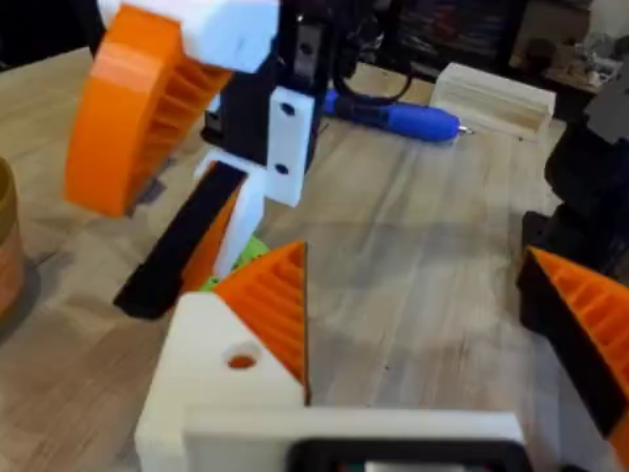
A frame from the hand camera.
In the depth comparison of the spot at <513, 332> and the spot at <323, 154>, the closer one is the spot at <513, 332>.
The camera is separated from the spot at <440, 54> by 168cm.
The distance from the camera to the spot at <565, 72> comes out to 163cm.
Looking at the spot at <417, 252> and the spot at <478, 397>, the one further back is the spot at <417, 252>.
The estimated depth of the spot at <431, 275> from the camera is 46cm.
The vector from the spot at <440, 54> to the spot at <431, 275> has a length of 143cm.
